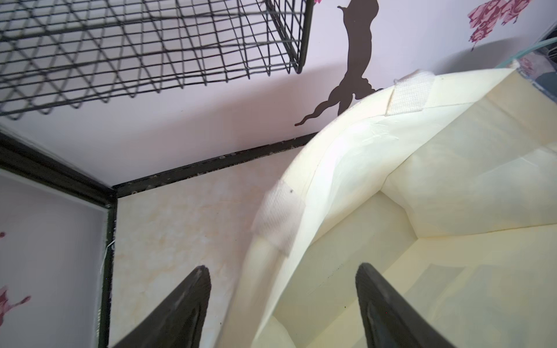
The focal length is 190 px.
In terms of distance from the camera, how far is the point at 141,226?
0.38 meters

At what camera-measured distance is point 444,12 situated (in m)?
0.37

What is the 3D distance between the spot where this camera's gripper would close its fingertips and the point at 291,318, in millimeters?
295

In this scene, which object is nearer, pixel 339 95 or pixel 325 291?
pixel 325 291

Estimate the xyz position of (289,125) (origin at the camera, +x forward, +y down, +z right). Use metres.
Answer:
(0.464, -0.094, 0.021)

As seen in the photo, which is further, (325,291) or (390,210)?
(390,210)

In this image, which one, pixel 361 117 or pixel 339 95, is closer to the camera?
pixel 361 117

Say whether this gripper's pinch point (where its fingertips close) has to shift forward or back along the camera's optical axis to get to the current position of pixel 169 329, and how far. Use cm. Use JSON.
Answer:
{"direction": "back", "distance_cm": 3.1}

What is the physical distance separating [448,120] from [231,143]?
380mm

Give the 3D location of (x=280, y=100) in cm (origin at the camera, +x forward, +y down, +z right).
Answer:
(40.2, -12.9, 0.1)

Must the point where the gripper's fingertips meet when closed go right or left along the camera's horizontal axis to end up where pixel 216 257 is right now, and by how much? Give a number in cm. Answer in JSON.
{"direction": "left", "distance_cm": 11.9}

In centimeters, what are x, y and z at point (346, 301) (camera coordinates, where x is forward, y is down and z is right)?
(33.4, 21.6, 11.5)

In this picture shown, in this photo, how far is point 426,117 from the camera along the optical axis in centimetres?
19.1

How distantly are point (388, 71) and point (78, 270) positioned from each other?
0.72 meters

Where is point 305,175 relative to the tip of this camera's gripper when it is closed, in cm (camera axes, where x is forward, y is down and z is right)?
(4.2, -4.5, 1.8)

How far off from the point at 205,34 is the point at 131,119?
0.636 ft

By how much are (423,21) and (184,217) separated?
1.926 ft

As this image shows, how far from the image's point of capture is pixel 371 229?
0.39 m

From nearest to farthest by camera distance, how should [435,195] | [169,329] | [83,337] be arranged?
1. [169,329]
2. [435,195]
3. [83,337]

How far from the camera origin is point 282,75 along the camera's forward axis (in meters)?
0.36

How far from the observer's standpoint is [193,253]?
0.36 m

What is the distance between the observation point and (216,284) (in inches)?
13.56

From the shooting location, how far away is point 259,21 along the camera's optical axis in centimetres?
27.0

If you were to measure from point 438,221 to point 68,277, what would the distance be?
62.9 cm

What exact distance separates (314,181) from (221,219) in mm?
306

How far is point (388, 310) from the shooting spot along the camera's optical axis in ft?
0.23

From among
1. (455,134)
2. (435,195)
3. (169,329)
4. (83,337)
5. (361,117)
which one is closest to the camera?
(169,329)
